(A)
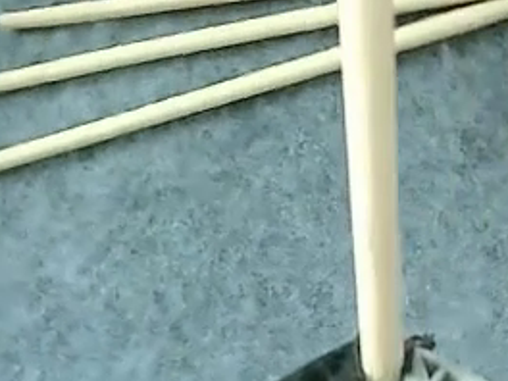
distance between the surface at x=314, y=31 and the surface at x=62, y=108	3 in
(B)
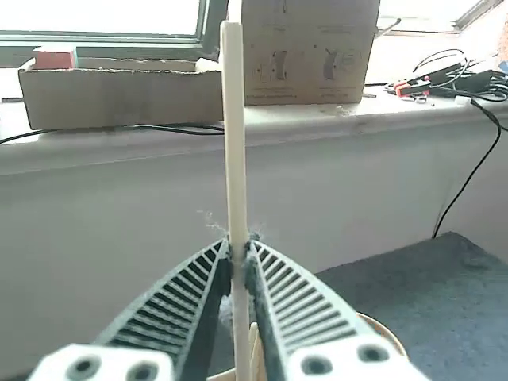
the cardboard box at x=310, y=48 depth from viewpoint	17 in
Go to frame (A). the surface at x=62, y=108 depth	11 in
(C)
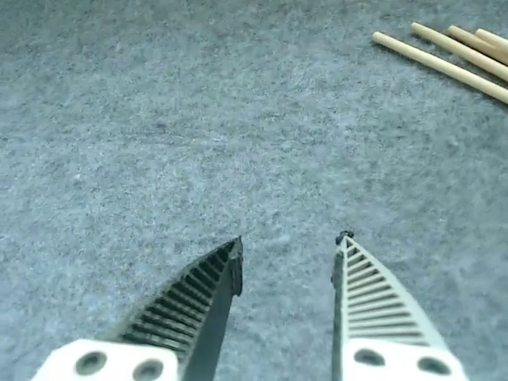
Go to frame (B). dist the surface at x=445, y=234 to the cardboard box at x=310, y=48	17 in
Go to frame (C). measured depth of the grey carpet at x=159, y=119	9 in
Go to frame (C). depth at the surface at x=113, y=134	9 in
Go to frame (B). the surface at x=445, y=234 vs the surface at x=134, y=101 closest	the surface at x=134, y=101
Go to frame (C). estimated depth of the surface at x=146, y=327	3 in
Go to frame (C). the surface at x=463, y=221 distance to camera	6 in
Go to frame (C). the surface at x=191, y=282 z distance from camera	4 in
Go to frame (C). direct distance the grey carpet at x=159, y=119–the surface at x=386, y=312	7 in
